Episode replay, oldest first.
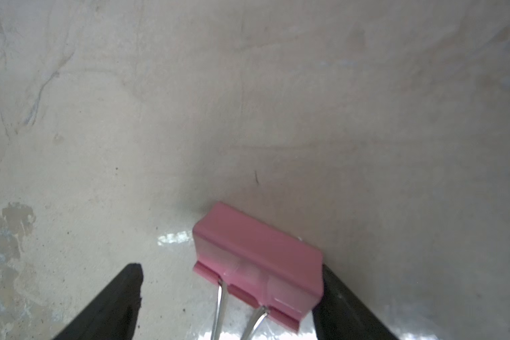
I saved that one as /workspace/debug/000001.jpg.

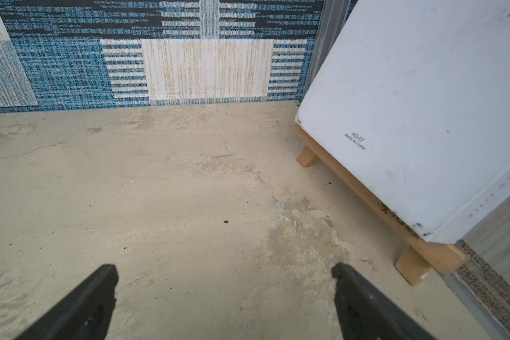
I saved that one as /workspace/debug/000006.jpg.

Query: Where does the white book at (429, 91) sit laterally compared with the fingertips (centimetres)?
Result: Right by 15.9cm
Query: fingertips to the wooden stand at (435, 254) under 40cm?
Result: Yep
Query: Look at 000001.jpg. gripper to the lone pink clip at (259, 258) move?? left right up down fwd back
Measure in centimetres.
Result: Right by 1.3cm, up by 1.2cm, forward by 0.0cm
